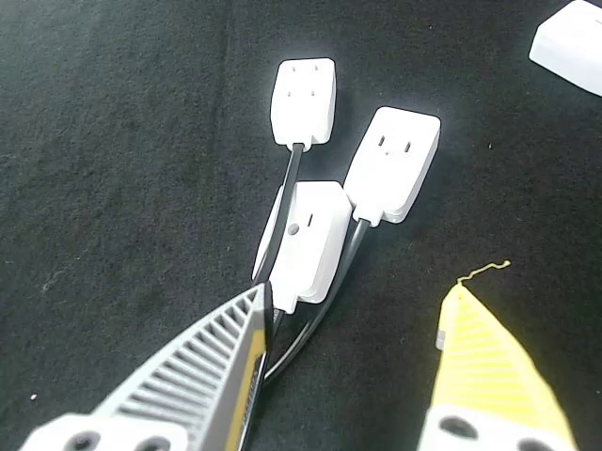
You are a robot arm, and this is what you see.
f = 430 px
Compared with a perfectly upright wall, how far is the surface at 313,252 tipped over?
86°
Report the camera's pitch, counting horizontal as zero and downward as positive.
62°
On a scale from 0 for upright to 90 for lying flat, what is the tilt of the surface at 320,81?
84°
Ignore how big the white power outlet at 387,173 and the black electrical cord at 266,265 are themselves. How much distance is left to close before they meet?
2.0 cm
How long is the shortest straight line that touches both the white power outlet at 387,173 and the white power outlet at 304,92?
1.8 cm
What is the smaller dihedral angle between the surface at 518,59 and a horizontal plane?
0°
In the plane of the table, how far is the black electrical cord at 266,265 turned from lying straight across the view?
80°
